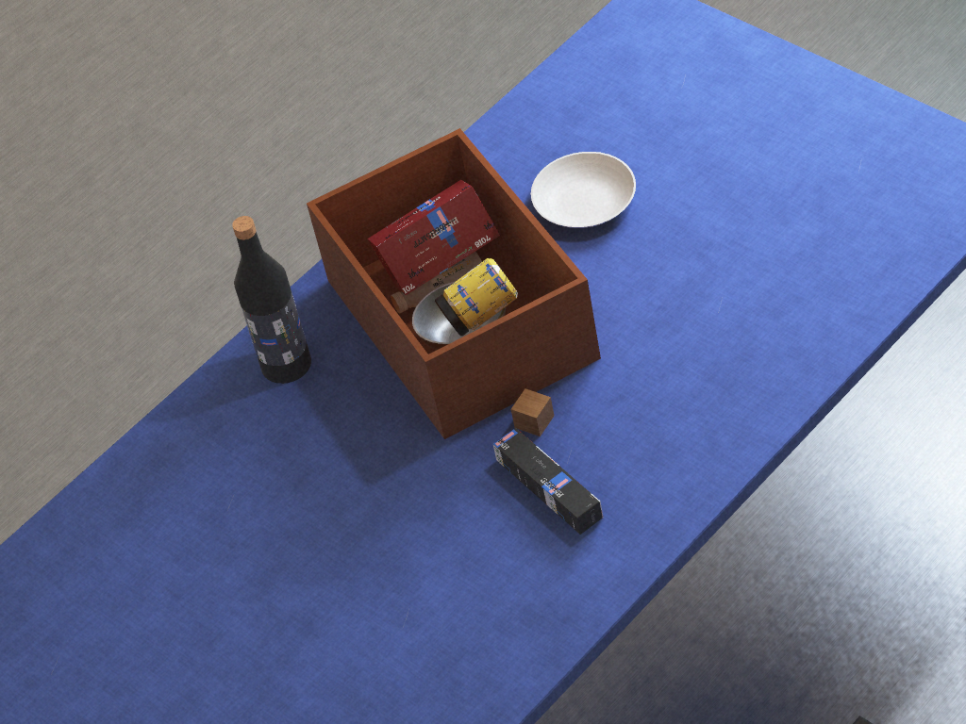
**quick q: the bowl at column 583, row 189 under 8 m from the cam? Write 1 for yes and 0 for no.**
1

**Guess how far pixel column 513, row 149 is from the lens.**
around 4.03 m

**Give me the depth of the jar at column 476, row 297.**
around 3.63 m

